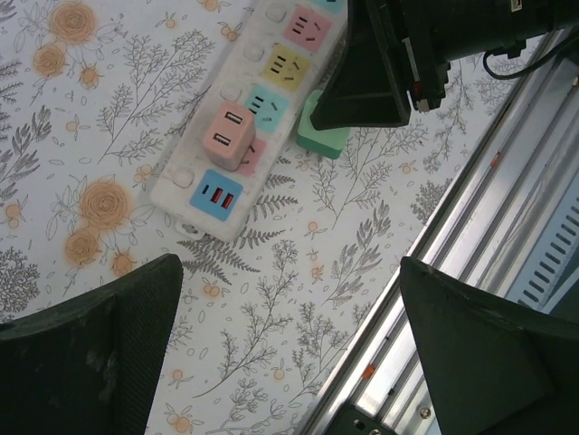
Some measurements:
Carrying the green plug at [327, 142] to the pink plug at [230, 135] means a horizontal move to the left in the frame.
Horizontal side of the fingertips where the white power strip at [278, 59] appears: left
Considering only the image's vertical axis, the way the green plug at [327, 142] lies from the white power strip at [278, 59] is down.
